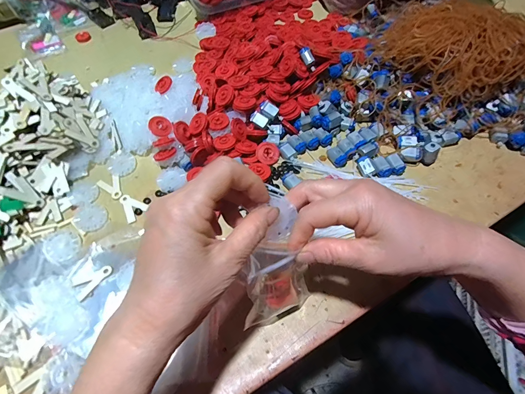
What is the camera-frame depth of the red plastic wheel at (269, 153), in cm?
43.2
